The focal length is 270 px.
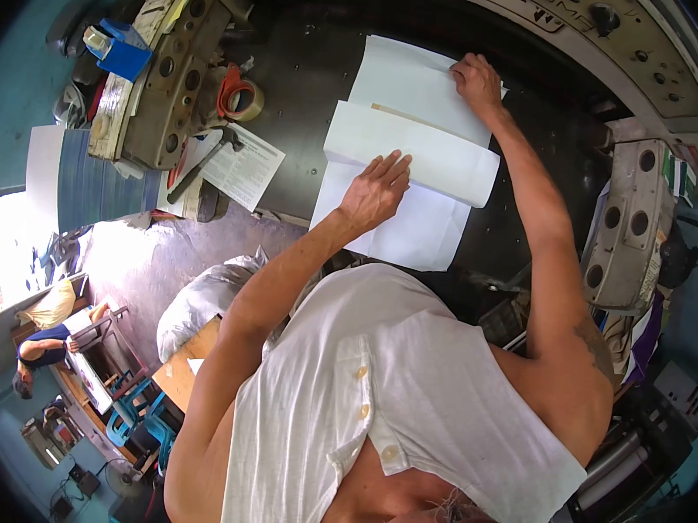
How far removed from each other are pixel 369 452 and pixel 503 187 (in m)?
0.56

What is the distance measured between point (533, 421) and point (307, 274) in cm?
34.7

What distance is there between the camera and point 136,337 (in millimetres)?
1901

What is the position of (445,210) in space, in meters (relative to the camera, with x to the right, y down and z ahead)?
(0.203, -0.106, 0.534)

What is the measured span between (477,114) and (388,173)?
0.695 feet

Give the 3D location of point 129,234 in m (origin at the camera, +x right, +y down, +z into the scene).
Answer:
(-1.812, -0.208, 1.649)

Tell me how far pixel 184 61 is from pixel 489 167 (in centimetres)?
61.4

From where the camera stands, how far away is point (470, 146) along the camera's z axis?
1.406ft

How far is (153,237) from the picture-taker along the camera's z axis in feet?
5.34

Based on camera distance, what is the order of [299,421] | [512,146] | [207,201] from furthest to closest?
[207,201] > [512,146] > [299,421]

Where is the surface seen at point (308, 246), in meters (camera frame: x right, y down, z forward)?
(-0.061, -0.023, 0.404)

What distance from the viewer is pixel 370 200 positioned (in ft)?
1.35

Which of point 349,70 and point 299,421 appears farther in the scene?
point 349,70

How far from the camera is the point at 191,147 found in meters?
0.55

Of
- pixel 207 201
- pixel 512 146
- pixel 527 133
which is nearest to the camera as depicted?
pixel 512 146

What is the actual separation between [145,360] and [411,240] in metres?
2.56

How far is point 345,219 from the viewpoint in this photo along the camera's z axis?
0.43m

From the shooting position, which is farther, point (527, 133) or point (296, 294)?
point (527, 133)

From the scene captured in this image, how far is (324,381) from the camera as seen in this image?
0.724 ft

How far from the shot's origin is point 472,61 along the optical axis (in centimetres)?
35.4

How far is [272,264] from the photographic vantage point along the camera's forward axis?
0.39m

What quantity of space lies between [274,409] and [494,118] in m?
0.52

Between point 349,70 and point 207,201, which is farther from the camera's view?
point 207,201
